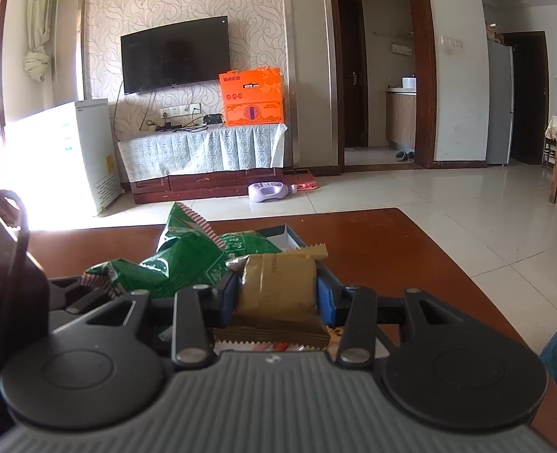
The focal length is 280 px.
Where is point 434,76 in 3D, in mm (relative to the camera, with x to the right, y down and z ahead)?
(1619, -1513, 2252)

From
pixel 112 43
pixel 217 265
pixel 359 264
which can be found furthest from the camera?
pixel 112 43

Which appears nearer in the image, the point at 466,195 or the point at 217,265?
the point at 217,265

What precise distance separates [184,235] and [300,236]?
31.8cm

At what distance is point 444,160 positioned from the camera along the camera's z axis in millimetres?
2670

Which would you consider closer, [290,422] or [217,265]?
[290,422]

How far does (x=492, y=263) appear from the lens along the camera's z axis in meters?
1.126

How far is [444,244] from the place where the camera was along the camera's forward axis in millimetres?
1341

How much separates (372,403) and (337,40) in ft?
8.634

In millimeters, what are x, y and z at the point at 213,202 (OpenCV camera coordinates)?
(-488, -176, 2055)

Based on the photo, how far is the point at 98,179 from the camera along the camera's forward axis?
6.461 ft

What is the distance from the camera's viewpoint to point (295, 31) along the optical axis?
1975 millimetres

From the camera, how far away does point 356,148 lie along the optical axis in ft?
12.217

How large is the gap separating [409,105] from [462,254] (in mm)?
2491

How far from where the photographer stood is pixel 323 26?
196.0cm

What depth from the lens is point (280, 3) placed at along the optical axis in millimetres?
1872

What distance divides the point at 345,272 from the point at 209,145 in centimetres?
178.9

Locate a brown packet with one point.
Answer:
(277, 288)
